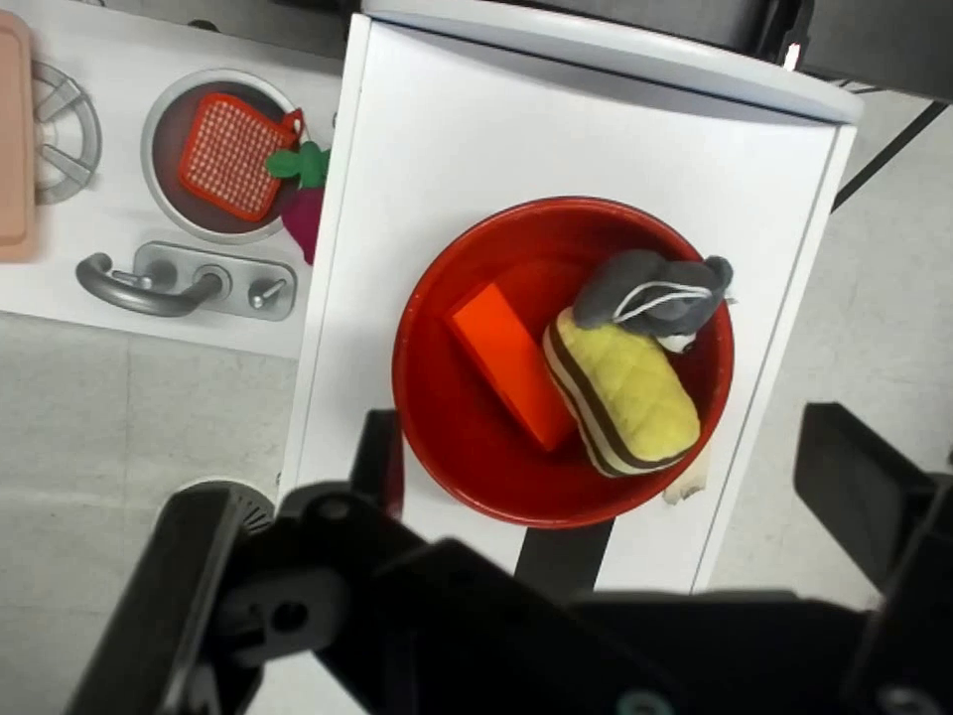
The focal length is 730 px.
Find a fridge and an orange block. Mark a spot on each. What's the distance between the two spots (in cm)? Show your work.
Fridge: pixel (434, 130), depth ~ 35.7 cm
Orange block: pixel (508, 363), depth ~ 37.1 cm
Offset in the image plane ~ 12.0 cm
Depth offset = 37.1 - 35.7 = 1.4 cm
Distance = sqrt(offset in the image plane**2 + depth offset**2) = sqrt(12.0**2 + 1.4**2) = 12.1 cm
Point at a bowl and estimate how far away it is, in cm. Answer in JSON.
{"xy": [474, 438], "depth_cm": 38.9}
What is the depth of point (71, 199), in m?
0.71
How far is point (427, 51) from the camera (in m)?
0.34
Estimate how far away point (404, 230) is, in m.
0.37
